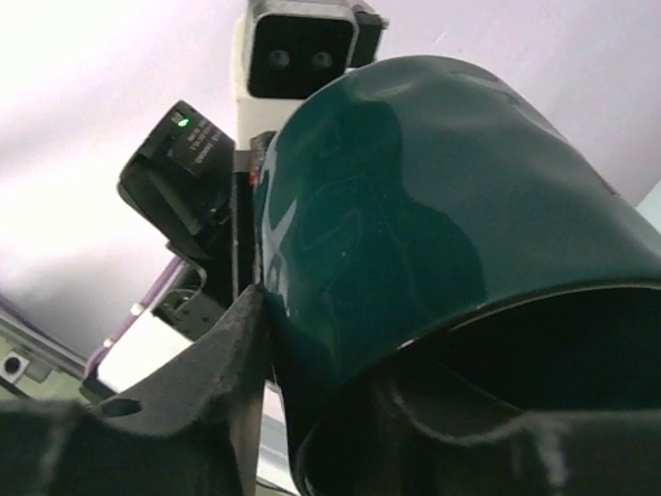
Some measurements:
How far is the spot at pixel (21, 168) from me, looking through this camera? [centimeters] 78.2 cm
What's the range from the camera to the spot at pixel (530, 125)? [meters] 0.120 m
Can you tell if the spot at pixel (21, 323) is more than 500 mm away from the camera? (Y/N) Y
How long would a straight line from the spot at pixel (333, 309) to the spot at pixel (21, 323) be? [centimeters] 90.0 cm
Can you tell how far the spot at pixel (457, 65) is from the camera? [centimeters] 13.9 cm
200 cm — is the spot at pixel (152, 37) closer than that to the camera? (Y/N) Y
